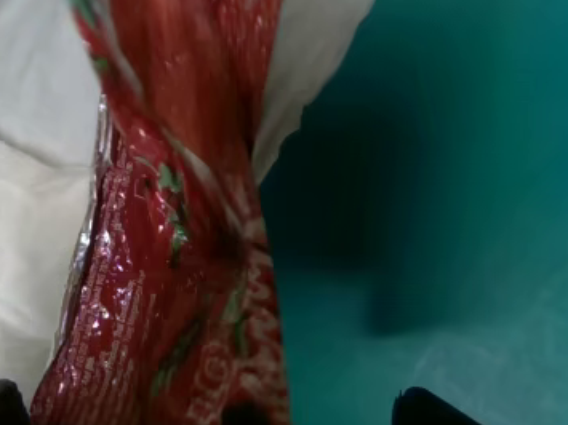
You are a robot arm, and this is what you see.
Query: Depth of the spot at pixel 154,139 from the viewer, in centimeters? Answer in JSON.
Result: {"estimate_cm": 7.7}
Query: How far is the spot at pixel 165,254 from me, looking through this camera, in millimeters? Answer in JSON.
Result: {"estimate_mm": 78}
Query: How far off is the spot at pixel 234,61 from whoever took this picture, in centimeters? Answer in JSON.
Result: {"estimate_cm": 8.3}
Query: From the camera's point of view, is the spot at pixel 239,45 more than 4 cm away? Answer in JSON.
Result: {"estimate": true}
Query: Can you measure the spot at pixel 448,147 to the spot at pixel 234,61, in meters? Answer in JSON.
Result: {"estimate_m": 0.046}
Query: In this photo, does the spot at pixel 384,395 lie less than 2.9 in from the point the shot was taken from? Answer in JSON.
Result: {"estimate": false}
